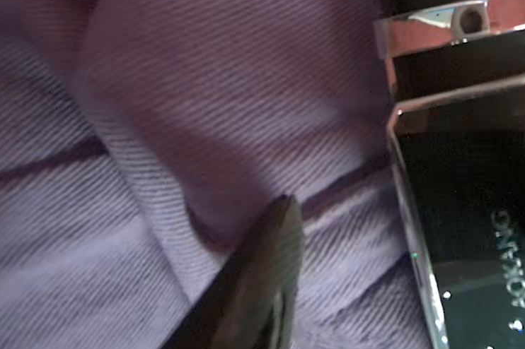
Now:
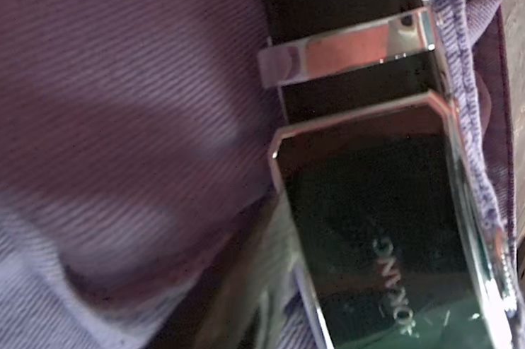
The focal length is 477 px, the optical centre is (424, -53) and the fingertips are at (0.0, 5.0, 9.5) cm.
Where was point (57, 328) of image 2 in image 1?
[164, 293]
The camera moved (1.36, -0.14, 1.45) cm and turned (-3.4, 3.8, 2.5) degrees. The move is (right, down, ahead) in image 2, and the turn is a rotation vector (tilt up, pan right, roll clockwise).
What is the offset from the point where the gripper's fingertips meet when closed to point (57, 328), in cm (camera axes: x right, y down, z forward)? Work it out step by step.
Same point in image 1: (164, 293)
Lens distortion: small
Without the rotation = (164, 293) rotated by (3.4, -3.8, -2.5) degrees = (148, 275)
Shift in x = 148 - 57 = 91 px
Pixels from centre = 148 - 424 = -276 px
Depth = (focal length * move right - pixels from centre * move ahead) / shift = (477 * 1.36 - (-276) * 1.45) / 91 = (648.72 - (-400.2)) / 91 = 1048.92 / 91 = 11.5 cm
Right of the camera: about -8.9 cm
Down from the camera: about 8.7 cm
From the fingertips = (right, down, depth) - fingertips = (-8.9, 8.7, 11.5) - (0.0, 5.0, 9.5) = (-8.9, 3.7, 2.0) cm
Would the fingertips close on that exact spot? no
